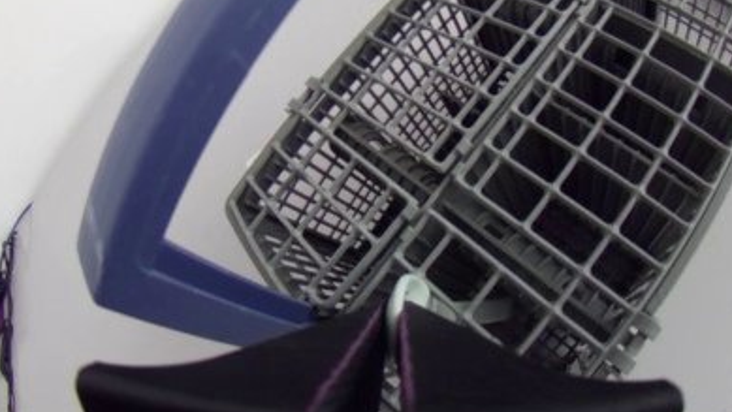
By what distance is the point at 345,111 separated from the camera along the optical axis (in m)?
0.16

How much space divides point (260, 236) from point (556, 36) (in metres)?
0.13

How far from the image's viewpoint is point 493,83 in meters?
0.13

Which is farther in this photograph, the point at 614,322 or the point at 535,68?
the point at 535,68

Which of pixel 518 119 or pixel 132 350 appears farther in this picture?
pixel 132 350

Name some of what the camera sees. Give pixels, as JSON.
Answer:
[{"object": "basket", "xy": [576, 174]}]

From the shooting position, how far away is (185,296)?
2.84 inches

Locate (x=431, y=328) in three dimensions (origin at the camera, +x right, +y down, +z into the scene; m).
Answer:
(0.013, 0.025, 0.082)

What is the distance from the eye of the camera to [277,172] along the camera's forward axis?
170 millimetres

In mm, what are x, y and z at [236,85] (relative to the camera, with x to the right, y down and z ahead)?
(-18, -17, 57)

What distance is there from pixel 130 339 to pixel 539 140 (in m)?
0.41

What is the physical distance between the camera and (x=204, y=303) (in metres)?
0.08

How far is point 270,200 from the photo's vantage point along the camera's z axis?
6.36 inches

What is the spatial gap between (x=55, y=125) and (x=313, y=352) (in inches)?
28.77

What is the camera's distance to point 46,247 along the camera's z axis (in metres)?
0.53

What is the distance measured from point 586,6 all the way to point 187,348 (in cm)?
35.8

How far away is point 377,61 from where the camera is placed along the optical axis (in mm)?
171

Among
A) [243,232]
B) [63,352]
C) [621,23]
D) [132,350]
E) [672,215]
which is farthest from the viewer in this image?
[63,352]
